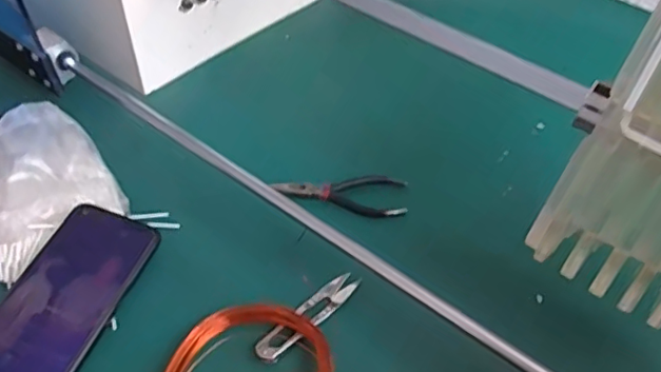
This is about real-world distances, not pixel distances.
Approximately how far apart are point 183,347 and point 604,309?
0.317 m

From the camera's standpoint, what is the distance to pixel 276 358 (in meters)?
0.434

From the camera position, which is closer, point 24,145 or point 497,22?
point 24,145

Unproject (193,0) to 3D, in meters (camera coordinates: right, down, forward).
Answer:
(-0.145, -0.196, 0.660)

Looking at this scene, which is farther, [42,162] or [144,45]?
[144,45]

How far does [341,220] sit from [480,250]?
0.415 feet

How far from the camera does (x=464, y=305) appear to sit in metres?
0.506

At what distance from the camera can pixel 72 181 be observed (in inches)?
21.51

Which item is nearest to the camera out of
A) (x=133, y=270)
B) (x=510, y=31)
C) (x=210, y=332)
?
(x=210, y=332)

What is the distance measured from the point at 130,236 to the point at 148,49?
236mm

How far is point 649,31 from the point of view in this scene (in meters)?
0.335

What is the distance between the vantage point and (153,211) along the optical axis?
1.746 feet

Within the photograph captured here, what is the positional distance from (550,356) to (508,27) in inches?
23.27

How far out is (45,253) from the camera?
481mm

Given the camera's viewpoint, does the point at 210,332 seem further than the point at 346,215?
No

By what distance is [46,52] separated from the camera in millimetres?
614

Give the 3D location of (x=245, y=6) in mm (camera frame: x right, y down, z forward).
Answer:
(-98, -206, 716)

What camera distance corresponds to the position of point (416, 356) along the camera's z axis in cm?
44.9

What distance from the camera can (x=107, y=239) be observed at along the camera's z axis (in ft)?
1.631

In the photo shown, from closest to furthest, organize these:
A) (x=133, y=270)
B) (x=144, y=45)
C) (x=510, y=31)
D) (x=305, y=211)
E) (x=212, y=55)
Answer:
(x=133, y=270), (x=305, y=211), (x=144, y=45), (x=212, y=55), (x=510, y=31)

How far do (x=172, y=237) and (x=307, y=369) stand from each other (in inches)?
6.85

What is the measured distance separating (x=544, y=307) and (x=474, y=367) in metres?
0.082

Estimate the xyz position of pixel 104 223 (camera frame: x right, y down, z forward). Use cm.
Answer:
(-18.9, 3.3, 50.9)
